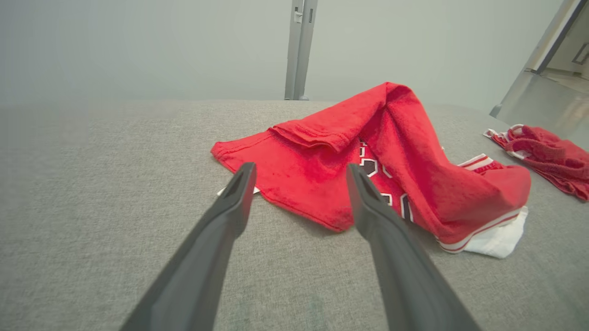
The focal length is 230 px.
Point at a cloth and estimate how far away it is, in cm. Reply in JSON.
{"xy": [532, 145], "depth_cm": 32.7}
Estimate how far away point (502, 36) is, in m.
0.79
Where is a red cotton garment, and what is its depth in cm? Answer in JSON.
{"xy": [373, 132], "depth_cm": 25.9}
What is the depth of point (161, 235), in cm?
17.8
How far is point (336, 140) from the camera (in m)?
0.22
